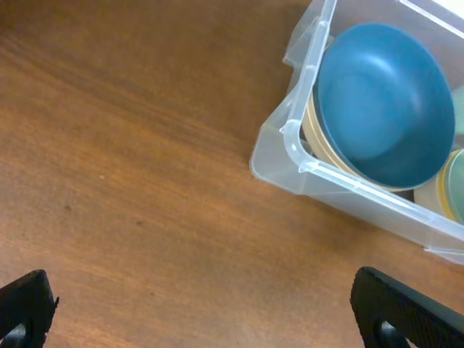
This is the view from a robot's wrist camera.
Current distance from fingertips to the blue bowl at pixel (384, 96)? Reply in plain English.
About 43 centimeters straight-line.
How far do the fingertips need to slide left or right to match up with the container at pixel (283, 164)? Reply in plain English.
8 centimeters to the right to line up with the container at pixel (283, 164).
depth from camera for the container at pixel (283, 164)
Reply in plain English.
I'd estimate 32 centimeters.
